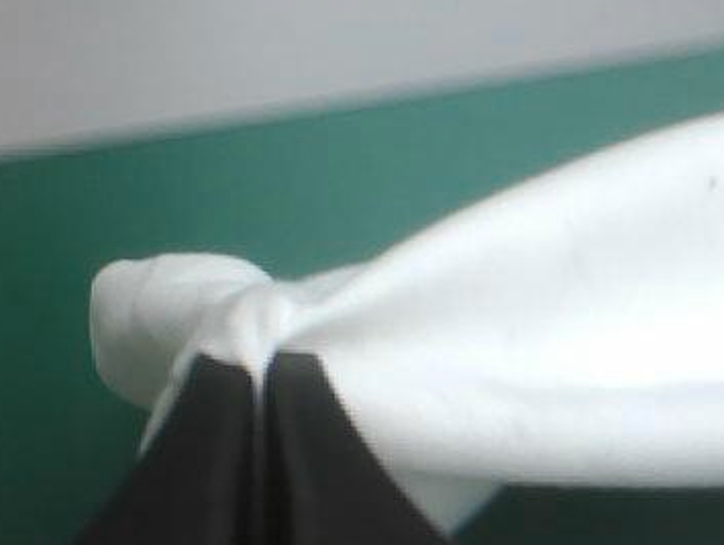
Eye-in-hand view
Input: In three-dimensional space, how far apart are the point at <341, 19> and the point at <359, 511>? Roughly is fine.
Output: 47 cm
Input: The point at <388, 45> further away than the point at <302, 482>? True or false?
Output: true
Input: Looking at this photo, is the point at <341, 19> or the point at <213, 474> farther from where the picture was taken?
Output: the point at <341, 19>
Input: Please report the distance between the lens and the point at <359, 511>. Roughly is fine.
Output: 8 cm
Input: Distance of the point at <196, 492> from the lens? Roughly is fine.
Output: 9 cm
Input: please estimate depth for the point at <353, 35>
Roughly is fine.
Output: 53 cm
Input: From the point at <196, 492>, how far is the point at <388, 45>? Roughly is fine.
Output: 46 cm
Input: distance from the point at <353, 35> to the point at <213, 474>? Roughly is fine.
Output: 46 cm
